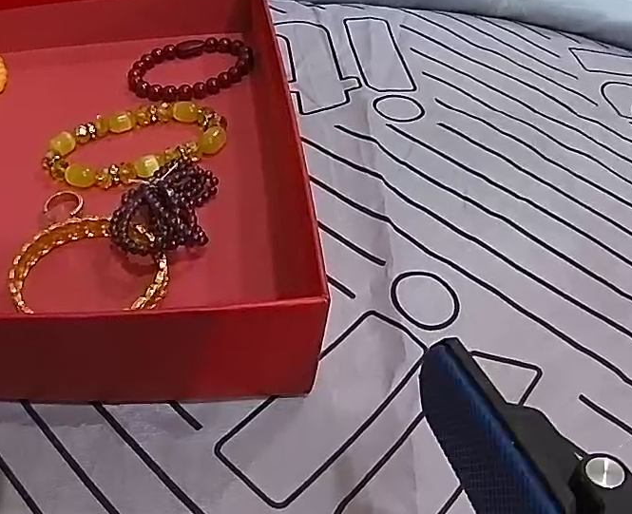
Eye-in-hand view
Of the spot at (52, 346) and the spot at (598, 176), the one with the larger depth is the spot at (598, 176).
In this image, the depth of the spot at (217, 43) is roughly 31.6 cm.
Measured point to point, the spot at (434, 447) and the spot at (52, 346) are 11.9 cm apart.
Between the spot at (450, 424) and the spot at (161, 123), the one that lies farther from the camera is the spot at (161, 123).
The spot at (337, 423) has a depth from the camera of 18.2 cm.
